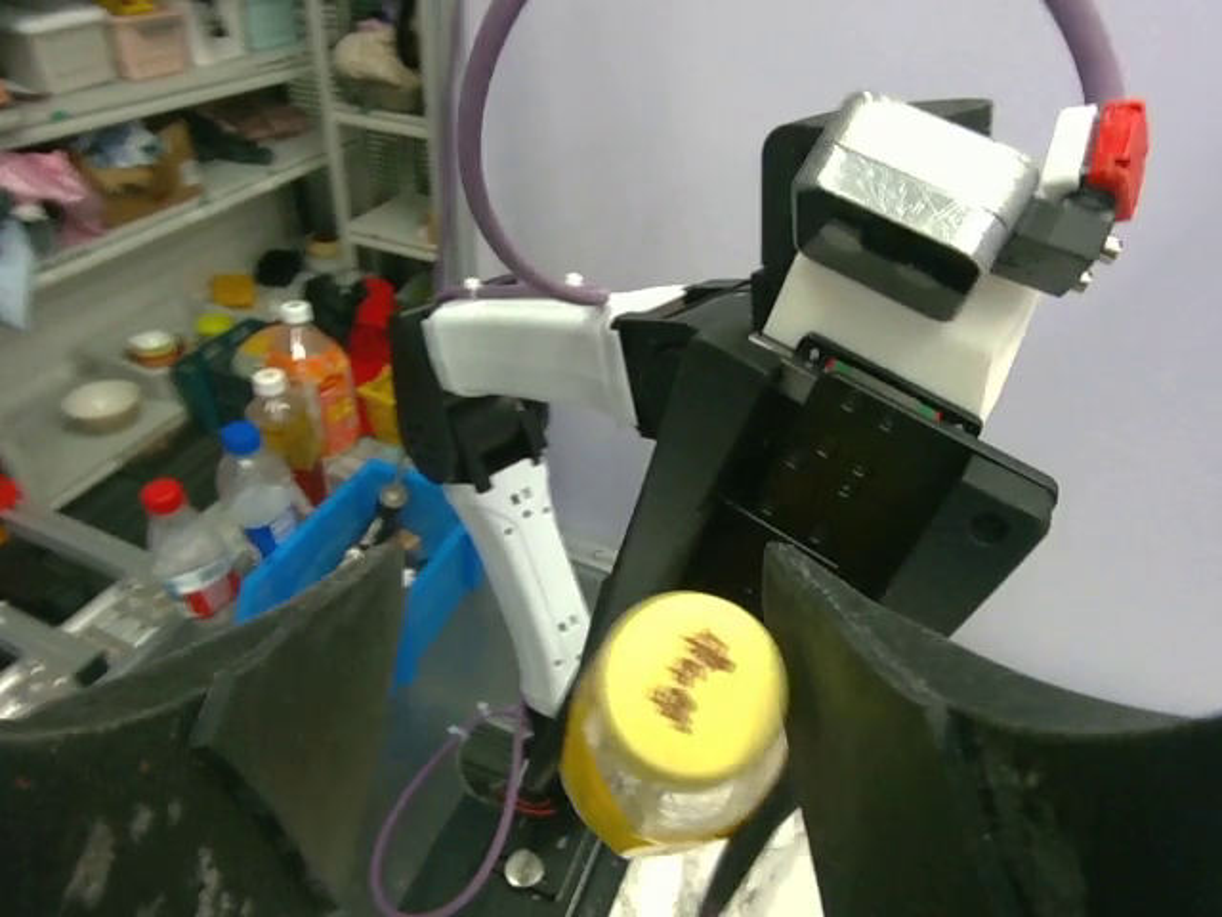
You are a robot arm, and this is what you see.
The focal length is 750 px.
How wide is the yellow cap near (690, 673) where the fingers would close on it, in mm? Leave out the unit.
30
